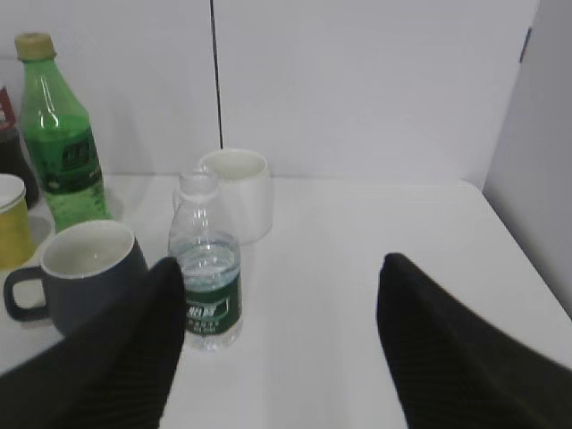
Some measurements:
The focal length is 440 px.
- Estimate how far the surface at <75, 381> lies from the surface at <360, 23> in the physical scene.
- 53.5 cm
- Does the surface at <542, 130> appear deeper in the image than the surface at <75, 381>? Return a boolean.
- true
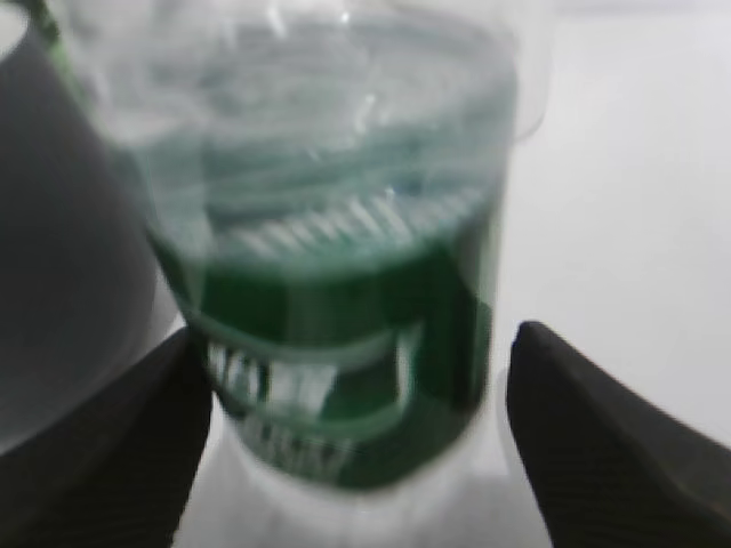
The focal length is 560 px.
- Estimate how far the surface at <73, 281> lies from the surface at <17, 146> in the physical scene.
- 3.2 cm
- Does the surface at <486, 176> appear deeper in the image than the surface at <73, 281>? Return a boolean.
- true
